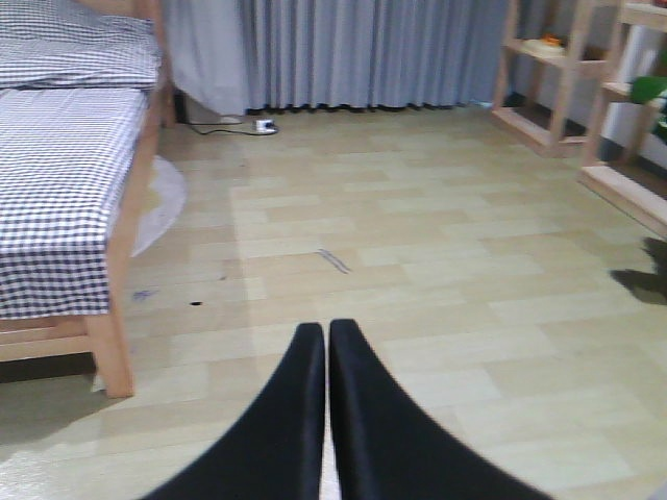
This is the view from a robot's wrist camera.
Operator: Estimate the distance between the camera and the spot at (x=346, y=145).
Robot: 2.85 m
Operator: Does the spot at (x=62, y=351) sit beyond the 2 m mark from the camera? Yes or no?
Robot: no
Operator: If I'm looking through this camera, how far away is the spot at (x=108, y=106)?
Robot: 1.72 m
Operator: Figure out whether the spot at (x=278, y=51) or the spot at (x=416, y=217) is nearer the camera.
Robot: the spot at (x=416, y=217)
